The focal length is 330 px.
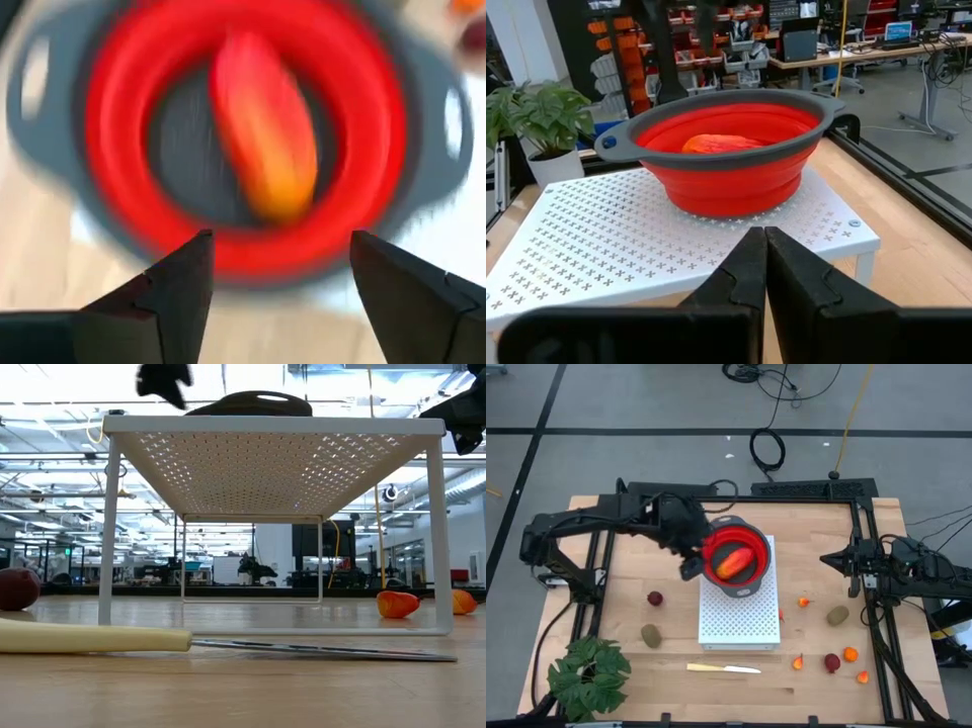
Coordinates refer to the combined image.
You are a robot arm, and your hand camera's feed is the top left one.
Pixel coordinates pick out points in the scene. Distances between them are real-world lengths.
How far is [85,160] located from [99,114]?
3.3 cm

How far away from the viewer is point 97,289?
343 millimetres

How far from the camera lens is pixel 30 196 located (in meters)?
0.35

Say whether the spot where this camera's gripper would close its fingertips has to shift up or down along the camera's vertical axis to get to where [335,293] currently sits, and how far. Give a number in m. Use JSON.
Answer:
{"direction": "down", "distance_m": 0.060}

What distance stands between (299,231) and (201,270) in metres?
0.11

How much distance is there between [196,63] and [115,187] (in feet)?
0.36

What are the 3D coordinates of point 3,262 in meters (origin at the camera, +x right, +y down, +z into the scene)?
(-0.246, 0.083, 0.338)

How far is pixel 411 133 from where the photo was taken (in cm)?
18.7

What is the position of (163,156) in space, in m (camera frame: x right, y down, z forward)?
(-0.052, -0.016, 0.216)

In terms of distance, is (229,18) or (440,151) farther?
(229,18)

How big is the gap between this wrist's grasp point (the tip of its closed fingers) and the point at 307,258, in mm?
68

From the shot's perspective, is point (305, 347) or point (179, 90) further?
point (305, 347)

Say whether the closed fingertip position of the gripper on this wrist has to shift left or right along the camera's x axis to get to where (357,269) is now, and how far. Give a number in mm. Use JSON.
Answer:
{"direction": "right", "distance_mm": 22}

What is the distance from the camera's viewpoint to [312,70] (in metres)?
0.21

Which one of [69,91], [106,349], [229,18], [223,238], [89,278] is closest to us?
[106,349]

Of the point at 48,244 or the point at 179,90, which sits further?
the point at 48,244

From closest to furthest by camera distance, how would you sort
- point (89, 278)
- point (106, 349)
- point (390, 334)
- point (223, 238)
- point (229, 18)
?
1. point (106, 349)
2. point (390, 334)
3. point (223, 238)
4. point (229, 18)
5. point (89, 278)

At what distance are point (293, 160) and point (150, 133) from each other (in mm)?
92

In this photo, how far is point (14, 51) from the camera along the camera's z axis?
1.256 ft

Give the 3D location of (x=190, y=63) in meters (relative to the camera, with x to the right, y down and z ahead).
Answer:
(-0.035, -0.080, 0.224)

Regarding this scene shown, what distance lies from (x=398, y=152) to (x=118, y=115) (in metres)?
0.17

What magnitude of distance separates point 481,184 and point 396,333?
24.2 centimetres

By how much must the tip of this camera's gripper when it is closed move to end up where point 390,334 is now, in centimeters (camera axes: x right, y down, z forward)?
(2.4, 1.7, -3.0)

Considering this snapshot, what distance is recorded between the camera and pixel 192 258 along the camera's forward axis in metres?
0.08

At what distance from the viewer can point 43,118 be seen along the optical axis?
156 mm

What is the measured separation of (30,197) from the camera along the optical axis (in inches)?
13.94

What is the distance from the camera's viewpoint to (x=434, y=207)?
0.550 ft
